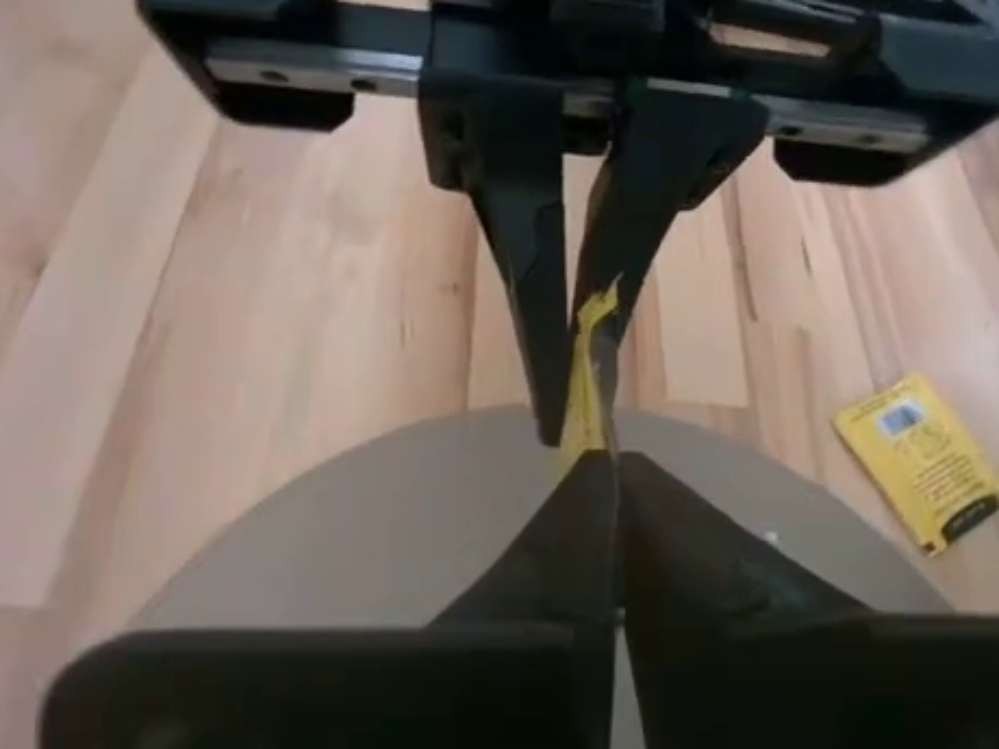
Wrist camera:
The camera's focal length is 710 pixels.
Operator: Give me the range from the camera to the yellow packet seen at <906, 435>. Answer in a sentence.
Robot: I'd say 341 mm.
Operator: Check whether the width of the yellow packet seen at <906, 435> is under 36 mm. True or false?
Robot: false
